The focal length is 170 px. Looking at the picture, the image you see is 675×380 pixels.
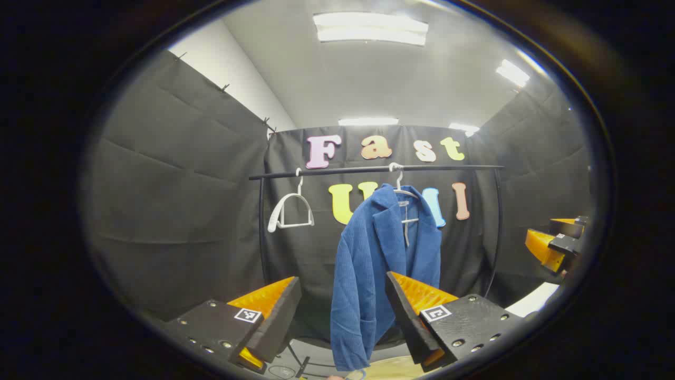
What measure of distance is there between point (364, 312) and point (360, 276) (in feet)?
0.402

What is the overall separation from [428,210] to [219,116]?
1.335m

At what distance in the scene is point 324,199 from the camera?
45.70 inches

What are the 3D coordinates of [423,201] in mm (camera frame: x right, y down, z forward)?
(281, 36, 502)

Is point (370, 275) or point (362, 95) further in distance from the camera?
point (362, 95)

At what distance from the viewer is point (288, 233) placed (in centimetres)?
106.8

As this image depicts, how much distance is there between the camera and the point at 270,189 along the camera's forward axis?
1209 millimetres

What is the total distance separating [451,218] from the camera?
857mm

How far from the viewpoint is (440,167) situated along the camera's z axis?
1.601 ft

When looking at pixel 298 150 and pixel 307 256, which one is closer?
pixel 307 256

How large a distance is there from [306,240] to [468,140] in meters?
1.590

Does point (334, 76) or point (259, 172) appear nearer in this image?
point (259, 172)

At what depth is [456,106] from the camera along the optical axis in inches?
70.07

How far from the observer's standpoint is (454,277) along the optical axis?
702 mm

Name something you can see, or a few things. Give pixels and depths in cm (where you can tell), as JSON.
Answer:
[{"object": "blue ribbed jacket", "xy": [376, 264], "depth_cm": 37.9}, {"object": "empty white hanger", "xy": [290, 211]}, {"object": "black rail", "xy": [327, 172], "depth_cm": 53.8}]

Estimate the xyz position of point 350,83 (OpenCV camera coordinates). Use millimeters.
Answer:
(192, -1766, 1940)

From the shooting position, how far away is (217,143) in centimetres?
84.1

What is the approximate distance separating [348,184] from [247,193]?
2.398 ft
